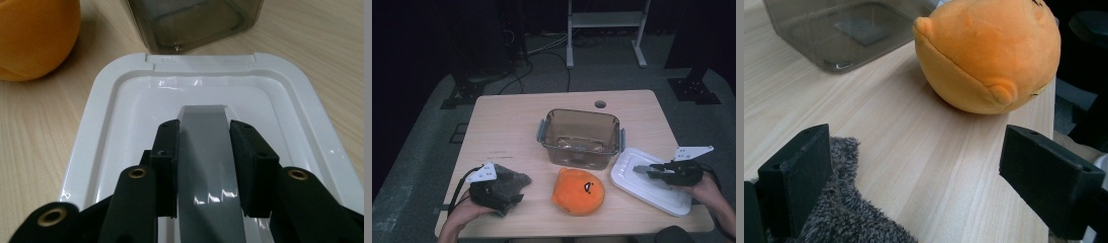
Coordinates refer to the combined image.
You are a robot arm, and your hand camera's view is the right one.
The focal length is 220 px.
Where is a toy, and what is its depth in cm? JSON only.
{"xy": [986, 50], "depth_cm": 17.1}
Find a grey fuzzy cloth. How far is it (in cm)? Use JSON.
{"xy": [844, 217], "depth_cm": 11.7}
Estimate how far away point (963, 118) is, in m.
0.232
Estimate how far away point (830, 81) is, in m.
0.236
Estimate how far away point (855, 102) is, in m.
0.222
